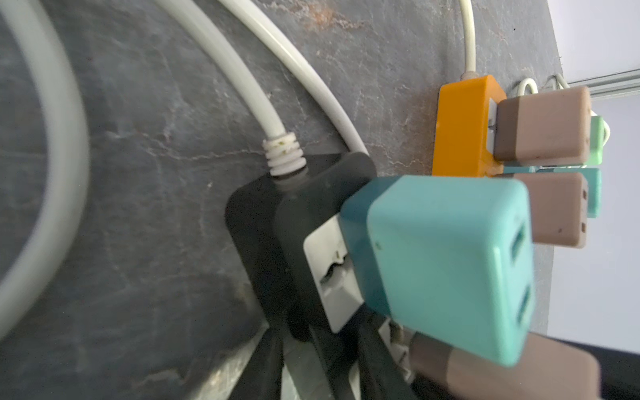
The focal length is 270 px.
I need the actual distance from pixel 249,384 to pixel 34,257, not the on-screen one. The distance is about 5.4 centimeters.
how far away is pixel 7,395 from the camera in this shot That's 6.2 centimeters.
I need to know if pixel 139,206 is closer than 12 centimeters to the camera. yes
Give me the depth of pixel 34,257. The depth is 5.5 centimeters.
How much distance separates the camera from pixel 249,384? 6.8 centimeters.
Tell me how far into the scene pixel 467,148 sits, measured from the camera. Roughly 17.9 centimeters from the viewpoint.
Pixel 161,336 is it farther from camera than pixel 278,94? no
